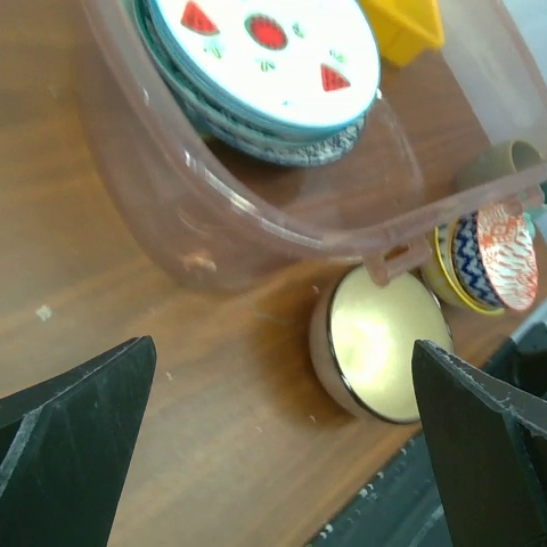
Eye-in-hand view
Aligning the TCP with the plastic bin near (221, 217) requires a shift to the left.
Along where the gripper points, the separation between its tips and the plastic bin near (221, 217) is 6.7 cm.
The remaining forward travel before the fingers are even with the bowl near (365, 329) is 14.8 cm.
Centering the tool tip on the bowl near (365, 329) calls for a sideways translation of 6.2 cm to the right.
